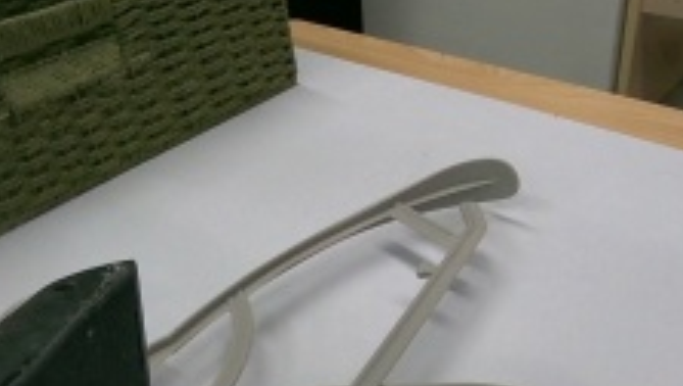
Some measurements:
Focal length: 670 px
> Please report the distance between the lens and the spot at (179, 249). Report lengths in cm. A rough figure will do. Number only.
40
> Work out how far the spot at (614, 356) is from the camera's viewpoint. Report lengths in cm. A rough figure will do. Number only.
29
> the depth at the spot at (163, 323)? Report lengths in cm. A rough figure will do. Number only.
35
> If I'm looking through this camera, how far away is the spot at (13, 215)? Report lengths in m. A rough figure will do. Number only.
0.44
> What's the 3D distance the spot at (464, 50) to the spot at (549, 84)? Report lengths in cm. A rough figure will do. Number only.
120
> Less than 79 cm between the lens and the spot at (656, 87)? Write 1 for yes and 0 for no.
0
